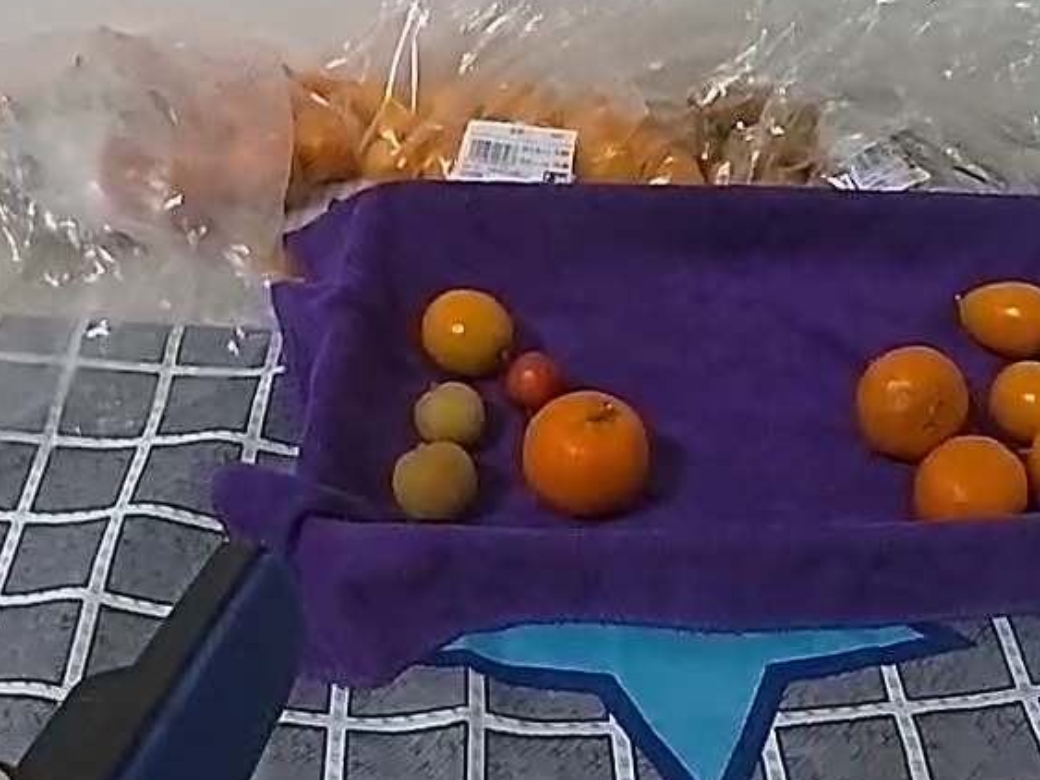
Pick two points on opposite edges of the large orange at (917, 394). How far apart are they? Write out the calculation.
Actual span ≈ 4.2 cm
Edges: (863, 433), (958, 366)
Apparent span = √((958 − 863)² + (433 − 366)²) = 116 px
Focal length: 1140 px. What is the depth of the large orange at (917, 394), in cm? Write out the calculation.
Distance = focal length × actual span / apparent span = 1140 × 4.2 / 116 = 41.3 cm
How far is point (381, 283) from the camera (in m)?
0.442
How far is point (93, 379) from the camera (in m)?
0.406
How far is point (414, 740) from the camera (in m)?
0.300
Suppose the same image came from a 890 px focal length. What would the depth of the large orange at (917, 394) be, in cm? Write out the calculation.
Distance = focal length × actual span / apparent span = 890 × 4.2 / 116 = 32.2 cm
